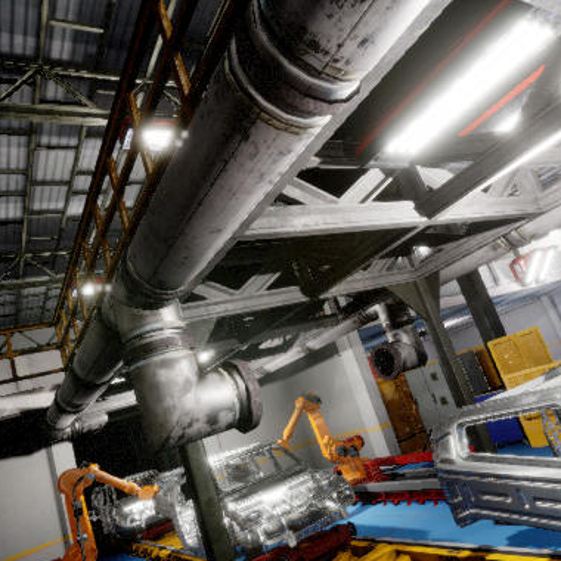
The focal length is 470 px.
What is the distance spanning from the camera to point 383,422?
12.7 m

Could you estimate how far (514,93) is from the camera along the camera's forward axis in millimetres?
3711

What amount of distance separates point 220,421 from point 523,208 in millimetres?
3986

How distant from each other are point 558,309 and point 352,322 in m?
23.1

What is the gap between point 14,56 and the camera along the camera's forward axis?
8144mm

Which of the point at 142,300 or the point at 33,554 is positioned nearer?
the point at 142,300

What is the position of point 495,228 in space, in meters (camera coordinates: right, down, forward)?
(2.67, -0.64, 5.87)

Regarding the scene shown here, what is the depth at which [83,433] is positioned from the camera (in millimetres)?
11223

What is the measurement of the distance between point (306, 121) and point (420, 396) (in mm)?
12731

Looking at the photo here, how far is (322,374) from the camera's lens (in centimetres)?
1465

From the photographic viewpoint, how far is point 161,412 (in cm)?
333

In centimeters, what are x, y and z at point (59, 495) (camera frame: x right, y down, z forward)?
(-553, 540, 1174)

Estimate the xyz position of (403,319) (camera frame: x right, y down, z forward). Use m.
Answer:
(2.00, 0.65, 7.63)

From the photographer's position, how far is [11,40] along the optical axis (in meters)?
7.86

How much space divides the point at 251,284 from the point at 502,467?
10.9 ft

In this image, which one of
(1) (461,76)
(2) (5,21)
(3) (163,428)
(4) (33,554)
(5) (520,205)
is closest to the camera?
(1) (461,76)

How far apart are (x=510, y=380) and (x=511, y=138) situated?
7.56 meters

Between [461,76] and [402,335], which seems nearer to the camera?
[461,76]

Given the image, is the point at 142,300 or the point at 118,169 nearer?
the point at 142,300

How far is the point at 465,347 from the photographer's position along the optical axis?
31850 millimetres

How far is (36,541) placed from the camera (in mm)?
11281

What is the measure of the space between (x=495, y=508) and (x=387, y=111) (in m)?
2.94

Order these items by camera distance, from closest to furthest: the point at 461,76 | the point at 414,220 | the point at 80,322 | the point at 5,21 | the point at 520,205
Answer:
the point at 461,76 < the point at 414,220 < the point at 520,205 < the point at 5,21 < the point at 80,322
